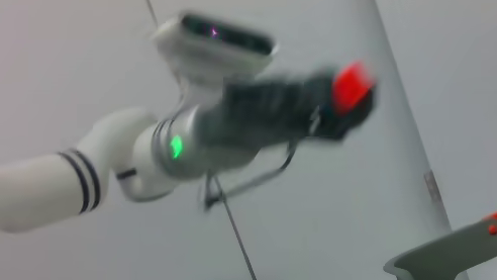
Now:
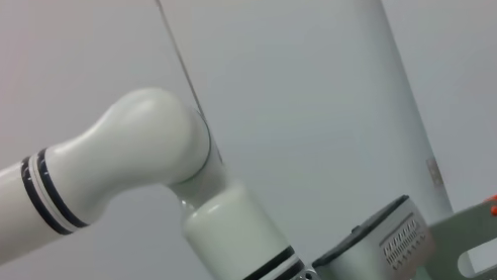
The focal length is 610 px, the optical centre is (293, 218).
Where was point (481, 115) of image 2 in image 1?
[479, 129]
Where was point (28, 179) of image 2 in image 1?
moved
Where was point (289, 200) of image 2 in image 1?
[283, 213]
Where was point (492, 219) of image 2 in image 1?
[490, 239]
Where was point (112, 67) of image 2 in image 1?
[104, 76]
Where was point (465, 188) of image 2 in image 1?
[462, 203]
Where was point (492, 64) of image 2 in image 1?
[491, 77]
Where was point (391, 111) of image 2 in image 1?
[388, 124]
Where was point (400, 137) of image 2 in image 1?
[397, 150]
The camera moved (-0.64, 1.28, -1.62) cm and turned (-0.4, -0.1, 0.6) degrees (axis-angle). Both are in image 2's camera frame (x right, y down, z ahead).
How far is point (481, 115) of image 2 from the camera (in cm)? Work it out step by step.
Same point in image 1: (479, 129)
Lens distortion: small
Corrected for the turn = (479, 129) rotated by (0.4, 0.1, -0.6) degrees = (479, 123)
Parallax in y = 123 - 115 = 8 px, too small to triangulate
Depth by eye ≈ 84.9 cm
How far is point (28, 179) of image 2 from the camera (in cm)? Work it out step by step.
Same point in image 1: it moved, so can't triangulate
Depth by eye ≈ 43.1 cm
